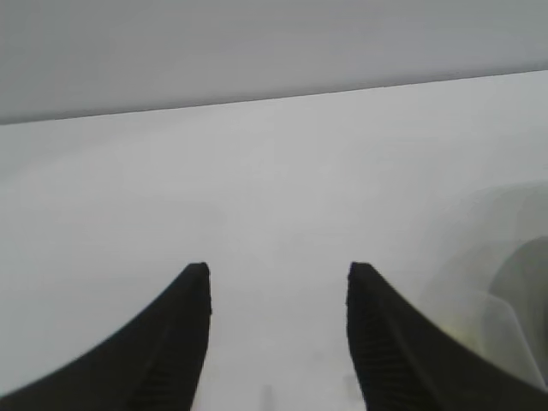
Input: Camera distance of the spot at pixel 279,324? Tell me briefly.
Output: Measured from the camera, the spot at pixel 279,324 is 30.9 centimetres away.
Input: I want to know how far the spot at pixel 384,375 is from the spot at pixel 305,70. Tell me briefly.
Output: From the spot at pixel 384,375 to the spot at pixel 305,70 it is 38.8 centimetres.
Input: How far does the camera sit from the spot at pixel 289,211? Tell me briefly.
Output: From where the picture was taken, the spot at pixel 289,211 is about 36.8 centimetres away.
